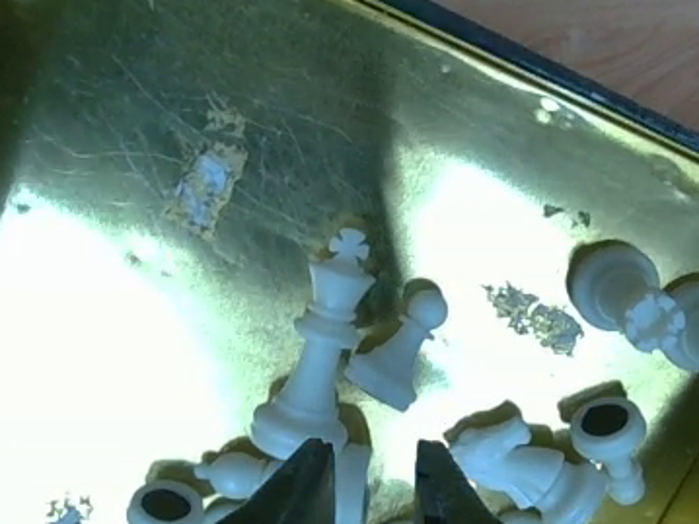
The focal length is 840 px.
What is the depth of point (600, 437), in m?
0.175
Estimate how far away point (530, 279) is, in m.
0.175
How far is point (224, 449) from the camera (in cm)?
18.3
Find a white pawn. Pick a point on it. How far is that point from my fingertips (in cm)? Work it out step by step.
Where the fingertips would meet: at (373, 460), depth ~ 14.9 cm
White pawn: at (376, 369), depth ~ 17.2 cm
Forward = object depth - fingertip depth = 17.2 - 14.9 = 2.3 cm
Right of the fingertips ~ 0.0 cm
Down from the fingertips ~ -1.6 cm
Straight-line distance = sqrt(forward**2 + right**2 + down**2) = sqrt(2.3**2 + 0.0**2 + (-1.6)**2) = 2.8 cm
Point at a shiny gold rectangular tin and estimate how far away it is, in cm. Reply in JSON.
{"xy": [34, 300], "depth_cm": 16.9}
